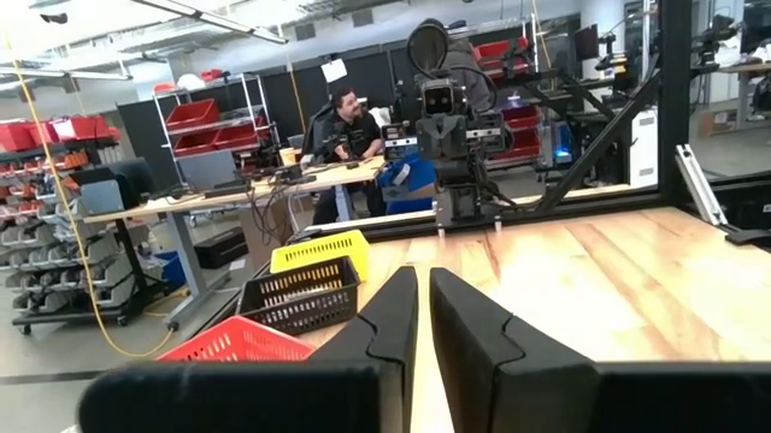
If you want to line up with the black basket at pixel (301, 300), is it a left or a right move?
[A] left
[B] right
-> [A]
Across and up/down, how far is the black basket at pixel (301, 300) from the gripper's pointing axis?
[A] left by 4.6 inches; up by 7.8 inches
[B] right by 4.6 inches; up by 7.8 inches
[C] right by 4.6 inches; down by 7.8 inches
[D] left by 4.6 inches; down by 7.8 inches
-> [D]
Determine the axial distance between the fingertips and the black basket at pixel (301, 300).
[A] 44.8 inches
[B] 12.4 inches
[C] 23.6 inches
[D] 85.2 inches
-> [B]
